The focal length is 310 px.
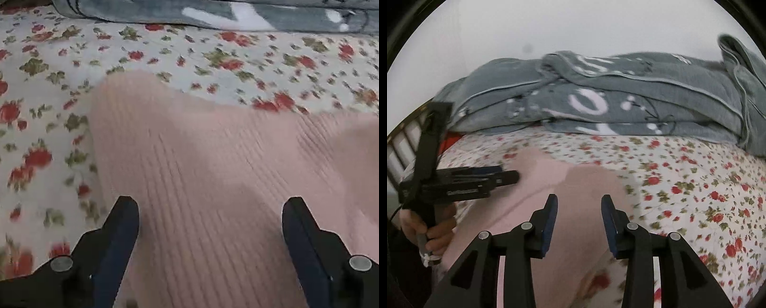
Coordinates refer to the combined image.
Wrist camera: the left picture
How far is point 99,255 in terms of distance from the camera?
0.276 feet

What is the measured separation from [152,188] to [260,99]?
0.153m

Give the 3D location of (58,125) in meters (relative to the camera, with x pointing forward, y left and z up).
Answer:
(0.210, 0.094, 0.019)

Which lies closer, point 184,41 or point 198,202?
point 198,202

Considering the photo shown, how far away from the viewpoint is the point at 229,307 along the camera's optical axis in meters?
0.104

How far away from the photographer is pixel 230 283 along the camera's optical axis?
11.0cm

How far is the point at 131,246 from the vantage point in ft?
0.369

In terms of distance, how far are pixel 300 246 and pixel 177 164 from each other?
7.3 cm

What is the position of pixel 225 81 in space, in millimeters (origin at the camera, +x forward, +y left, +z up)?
(264, -31, 63)

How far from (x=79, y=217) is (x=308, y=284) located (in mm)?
132

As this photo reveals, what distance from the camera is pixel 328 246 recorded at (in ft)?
0.282

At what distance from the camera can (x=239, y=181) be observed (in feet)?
0.490

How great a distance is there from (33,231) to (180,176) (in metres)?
0.094

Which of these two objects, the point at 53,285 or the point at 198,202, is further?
the point at 198,202

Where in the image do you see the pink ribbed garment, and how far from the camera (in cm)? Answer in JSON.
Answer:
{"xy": [241, 203], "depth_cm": 13.9}

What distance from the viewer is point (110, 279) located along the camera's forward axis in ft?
0.283

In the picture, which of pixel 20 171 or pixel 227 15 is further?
pixel 227 15

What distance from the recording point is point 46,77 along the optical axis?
23.5 centimetres
